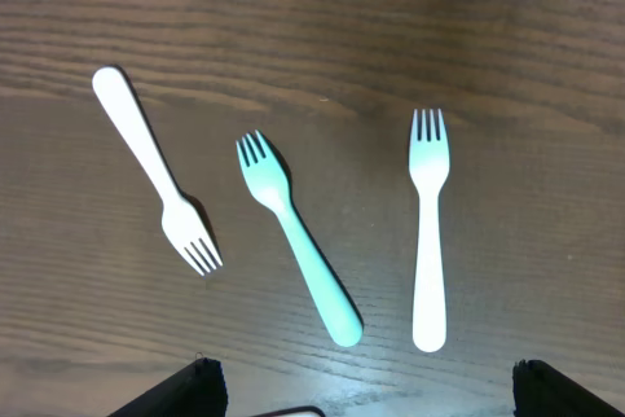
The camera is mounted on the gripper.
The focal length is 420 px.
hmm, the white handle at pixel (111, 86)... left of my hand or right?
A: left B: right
A
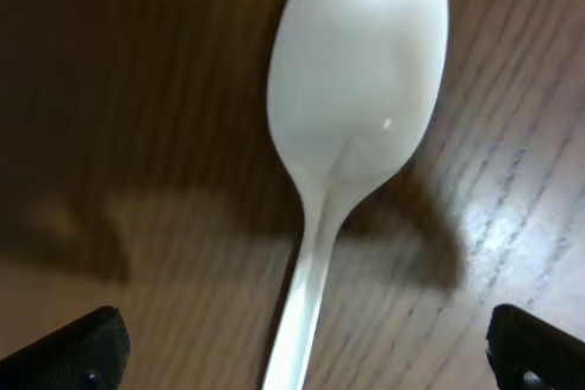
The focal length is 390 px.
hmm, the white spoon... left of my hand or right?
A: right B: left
A
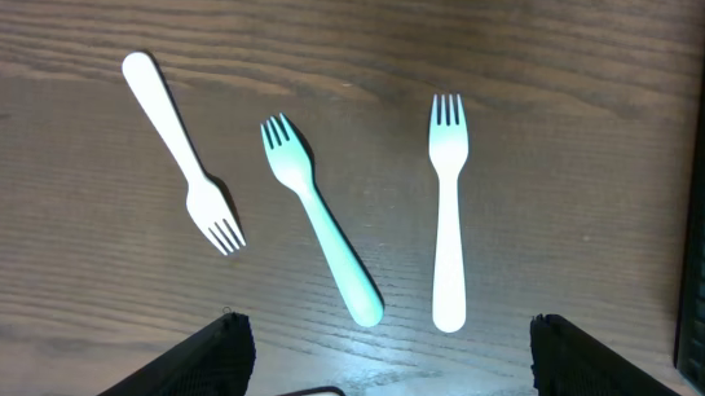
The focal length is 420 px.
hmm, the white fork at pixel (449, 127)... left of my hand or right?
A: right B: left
A
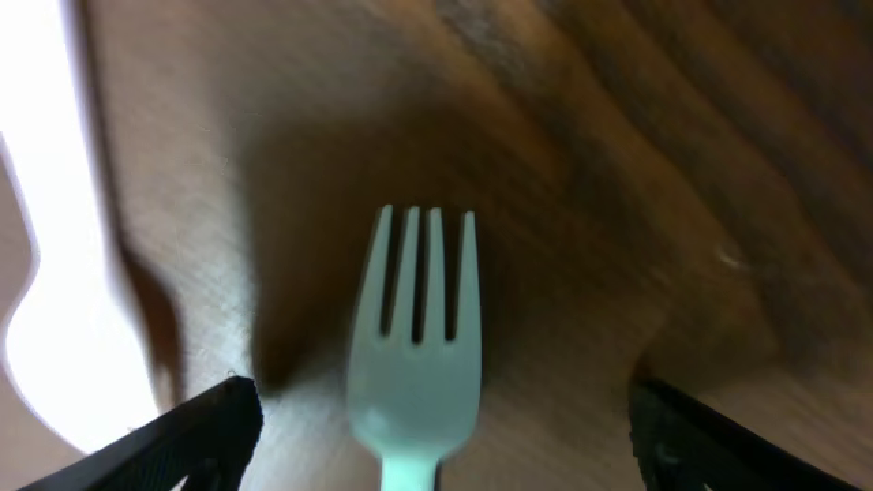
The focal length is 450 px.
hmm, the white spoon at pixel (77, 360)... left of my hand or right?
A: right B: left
B
